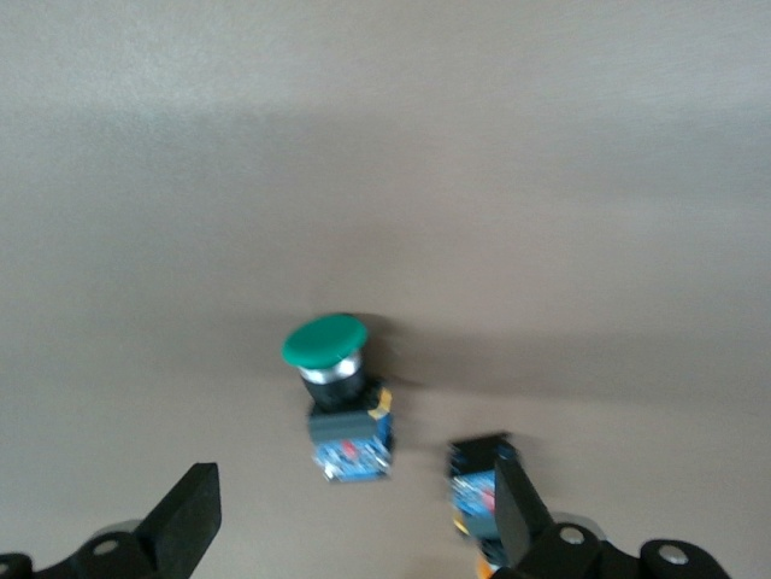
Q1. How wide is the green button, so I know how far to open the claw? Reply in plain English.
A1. roughly 1.5 inches

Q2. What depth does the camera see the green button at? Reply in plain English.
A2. Maybe 8.3 inches.

